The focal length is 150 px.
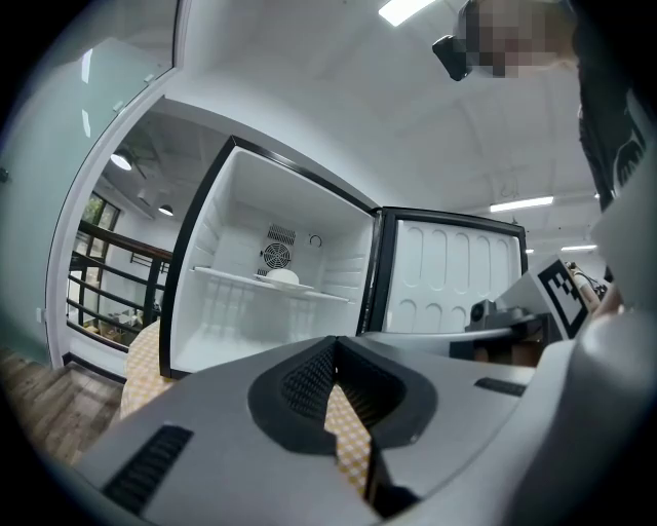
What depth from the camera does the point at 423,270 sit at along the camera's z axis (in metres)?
0.33

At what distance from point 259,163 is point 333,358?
349mm

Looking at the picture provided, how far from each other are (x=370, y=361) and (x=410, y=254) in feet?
1.08

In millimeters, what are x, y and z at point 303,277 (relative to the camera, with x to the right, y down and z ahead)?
(-93, 52, 514)

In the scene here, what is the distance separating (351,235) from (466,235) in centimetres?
31.2

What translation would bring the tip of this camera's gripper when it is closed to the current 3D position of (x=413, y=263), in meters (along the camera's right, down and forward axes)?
(0.184, -0.051, 0.229)

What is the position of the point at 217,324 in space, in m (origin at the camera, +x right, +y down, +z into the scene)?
(-0.318, 0.172, 0.359)

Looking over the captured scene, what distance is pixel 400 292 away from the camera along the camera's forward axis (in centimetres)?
33.3

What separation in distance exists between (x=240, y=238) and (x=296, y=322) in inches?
12.43

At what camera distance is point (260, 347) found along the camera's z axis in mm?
348

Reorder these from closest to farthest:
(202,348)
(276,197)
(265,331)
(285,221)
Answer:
(202,348)
(276,197)
(265,331)
(285,221)

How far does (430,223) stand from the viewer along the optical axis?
0.34m

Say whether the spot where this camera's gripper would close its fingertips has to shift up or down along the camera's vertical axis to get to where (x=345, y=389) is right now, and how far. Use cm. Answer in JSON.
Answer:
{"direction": "down", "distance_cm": 3.9}

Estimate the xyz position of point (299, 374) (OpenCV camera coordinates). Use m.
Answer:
(-0.016, 0.055, 0.066)

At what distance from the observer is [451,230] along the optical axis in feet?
1.06

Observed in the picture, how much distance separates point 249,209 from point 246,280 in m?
0.26

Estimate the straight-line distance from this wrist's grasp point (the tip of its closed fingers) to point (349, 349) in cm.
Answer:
2.2

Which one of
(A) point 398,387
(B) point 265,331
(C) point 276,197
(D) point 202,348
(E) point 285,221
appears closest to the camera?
(A) point 398,387

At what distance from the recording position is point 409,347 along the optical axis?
3.08 inches

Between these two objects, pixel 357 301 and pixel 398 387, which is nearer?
pixel 398 387

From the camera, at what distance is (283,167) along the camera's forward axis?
0.924ft

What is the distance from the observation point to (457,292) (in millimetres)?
292

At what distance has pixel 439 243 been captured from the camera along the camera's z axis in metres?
0.33

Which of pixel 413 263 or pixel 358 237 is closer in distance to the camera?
pixel 413 263

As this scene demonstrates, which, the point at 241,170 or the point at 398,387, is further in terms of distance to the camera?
the point at 241,170

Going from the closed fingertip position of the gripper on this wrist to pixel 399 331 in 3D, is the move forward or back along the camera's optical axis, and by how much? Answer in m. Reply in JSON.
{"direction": "forward", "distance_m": 0.204}

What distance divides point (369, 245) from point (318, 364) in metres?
0.35
